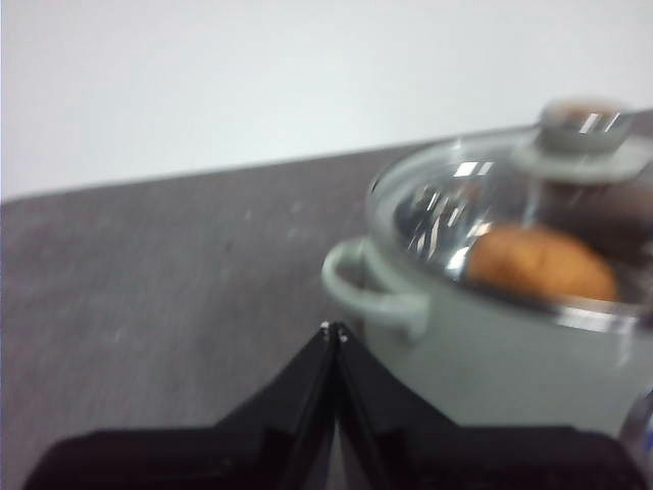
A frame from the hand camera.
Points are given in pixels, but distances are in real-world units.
Going straight from point (324, 211) to point (404, 116) covers 31.6 cm.
The z-distance from the camera to point (296, 202) is 62.9 cm.
From the lens, point (366, 153) is about 78.2 cm away.
The depth of point (23, 132) is 66.0 cm.
The actual distance between point (323, 301) and point (23, 132) is close to 53.3 cm.
When point (323, 301) and point (404, 116) are compared by camera distance, the farther is point (404, 116).
The depth of point (324, 211) is 59.8 cm.
The picture puts point (531, 317) at a depth of 19.3 cm.
